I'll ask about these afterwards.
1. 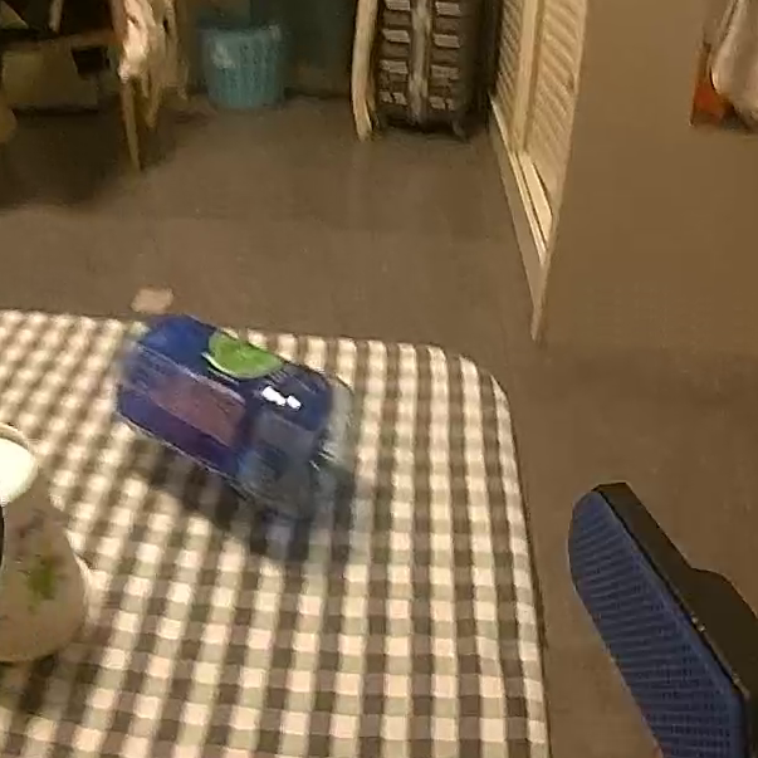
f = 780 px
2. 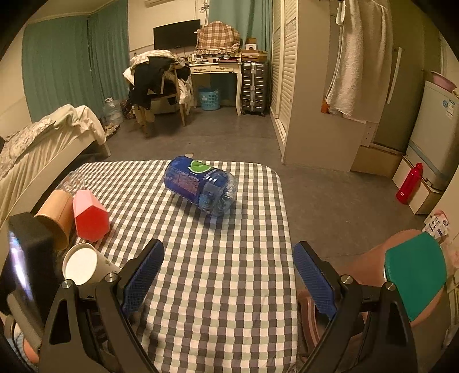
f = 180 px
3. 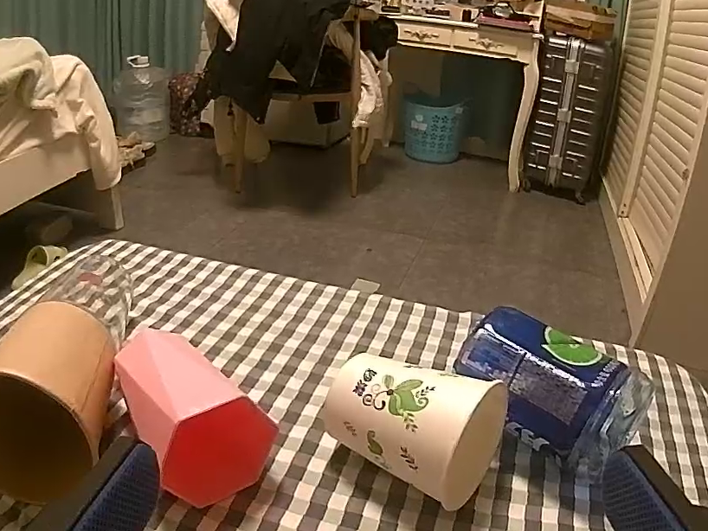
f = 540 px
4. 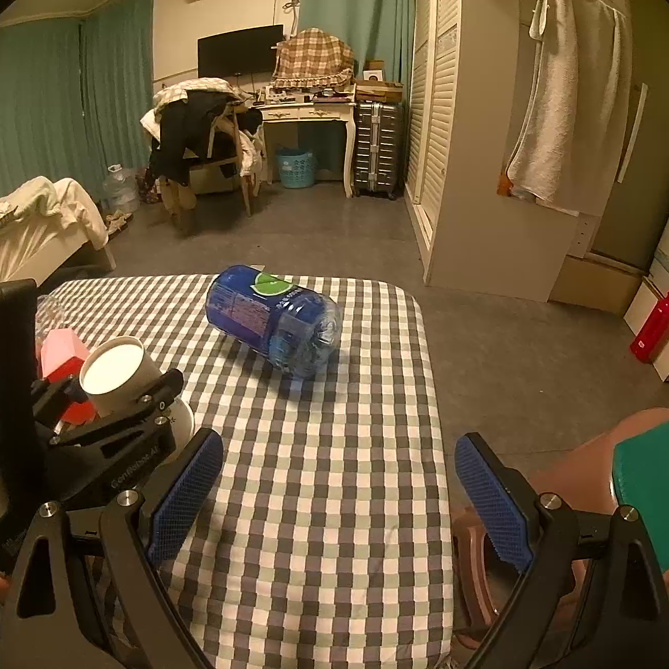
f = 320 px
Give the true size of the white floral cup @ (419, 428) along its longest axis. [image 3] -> About 95 mm.
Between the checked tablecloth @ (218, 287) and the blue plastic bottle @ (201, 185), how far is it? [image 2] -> About 138 mm.
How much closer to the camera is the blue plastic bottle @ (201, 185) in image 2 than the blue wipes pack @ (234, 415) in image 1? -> 95 mm.
